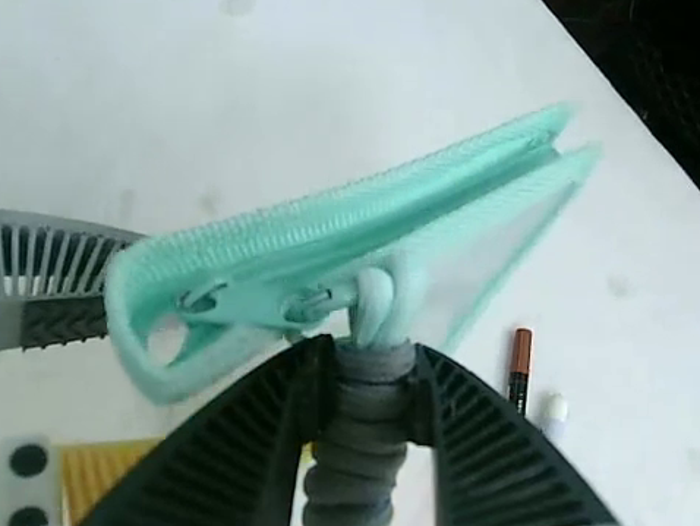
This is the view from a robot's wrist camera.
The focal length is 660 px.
As seen in the photo, which lies farther from the camera: point x=15, y=413 or point x=457, y=38? Point x=457, y=38.
Which is further off, point x=633, y=136 or point x=665, y=522? Point x=633, y=136.
Point x=30, y=210 or point x=69, y=282: which one is farther away from the camera? Point x=30, y=210.
What's the straight distance from point x=30, y=210 over to point x=665, y=522? Roughly is fine. About 358 mm.
